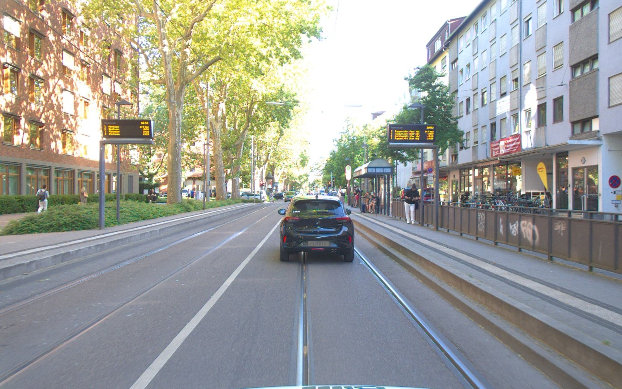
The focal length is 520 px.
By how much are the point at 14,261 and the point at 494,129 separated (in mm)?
35599

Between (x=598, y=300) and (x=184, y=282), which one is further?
(x=184, y=282)

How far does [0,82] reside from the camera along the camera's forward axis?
32.5 metres

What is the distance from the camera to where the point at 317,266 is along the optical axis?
1093cm

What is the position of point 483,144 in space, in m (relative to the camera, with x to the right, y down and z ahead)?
(12.95, -3.44, 40.40)

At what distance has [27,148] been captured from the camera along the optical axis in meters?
35.7

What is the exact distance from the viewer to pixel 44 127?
38.2 meters

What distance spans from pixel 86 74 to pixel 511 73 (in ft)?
115

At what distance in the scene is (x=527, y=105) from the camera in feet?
107

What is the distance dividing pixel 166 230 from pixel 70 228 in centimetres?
307

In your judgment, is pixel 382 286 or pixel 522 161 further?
pixel 522 161

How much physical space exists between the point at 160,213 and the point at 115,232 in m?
10.3

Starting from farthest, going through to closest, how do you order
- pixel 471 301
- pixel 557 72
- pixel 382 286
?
1. pixel 557 72
2. pixel 382 286
3. pixel 471 301

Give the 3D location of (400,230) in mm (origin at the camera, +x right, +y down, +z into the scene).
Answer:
(2708, 1198, 16705)

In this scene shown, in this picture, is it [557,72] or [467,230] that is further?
[557,72]

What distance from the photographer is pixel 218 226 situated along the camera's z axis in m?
24.0

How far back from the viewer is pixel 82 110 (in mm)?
45044

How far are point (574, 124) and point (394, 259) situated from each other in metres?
19.6

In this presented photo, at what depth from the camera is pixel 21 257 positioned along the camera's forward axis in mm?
9811

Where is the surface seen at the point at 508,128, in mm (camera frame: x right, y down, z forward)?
(13066, -4098, 35553)

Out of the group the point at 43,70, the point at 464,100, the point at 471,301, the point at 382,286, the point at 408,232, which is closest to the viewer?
the point at 471,301

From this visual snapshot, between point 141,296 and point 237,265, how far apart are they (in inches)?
128

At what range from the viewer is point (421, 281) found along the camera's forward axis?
8.99 meters
